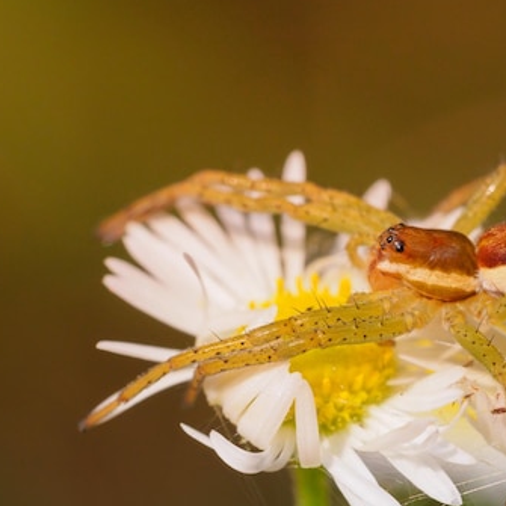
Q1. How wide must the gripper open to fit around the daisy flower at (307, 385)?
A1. around 1.7 cm

